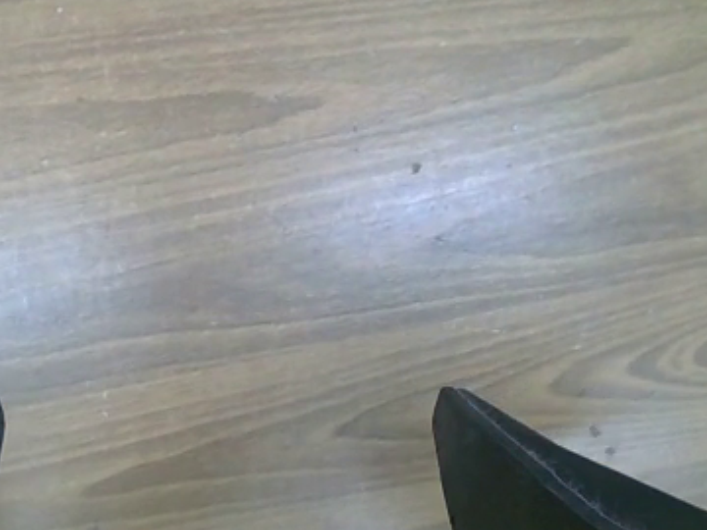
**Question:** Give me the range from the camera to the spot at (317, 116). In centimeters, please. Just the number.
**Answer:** 31.0

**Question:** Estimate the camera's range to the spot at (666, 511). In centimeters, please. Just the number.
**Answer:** 9.1

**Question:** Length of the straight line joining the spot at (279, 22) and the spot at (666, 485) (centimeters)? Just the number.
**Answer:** 24.7

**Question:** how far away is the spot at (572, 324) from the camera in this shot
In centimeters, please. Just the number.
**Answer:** 32.8

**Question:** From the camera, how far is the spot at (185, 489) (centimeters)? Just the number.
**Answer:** 28.5

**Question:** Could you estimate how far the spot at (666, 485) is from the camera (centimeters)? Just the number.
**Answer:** 33.3

